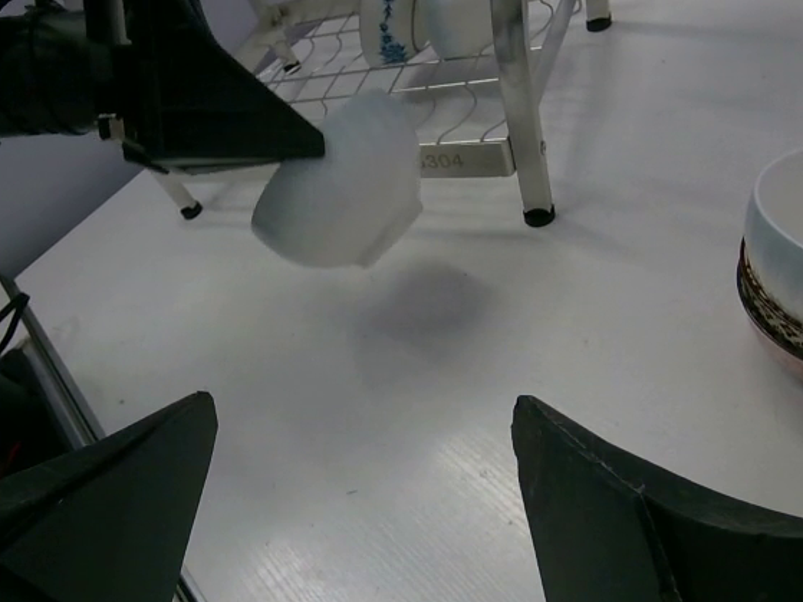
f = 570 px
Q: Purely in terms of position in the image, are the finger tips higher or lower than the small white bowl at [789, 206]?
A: lower
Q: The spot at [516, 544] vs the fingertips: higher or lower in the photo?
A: lower
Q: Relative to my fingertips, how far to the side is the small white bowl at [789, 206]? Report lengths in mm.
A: 191 mm to the right
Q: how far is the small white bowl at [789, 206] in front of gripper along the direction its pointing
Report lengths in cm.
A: 13.0 cm
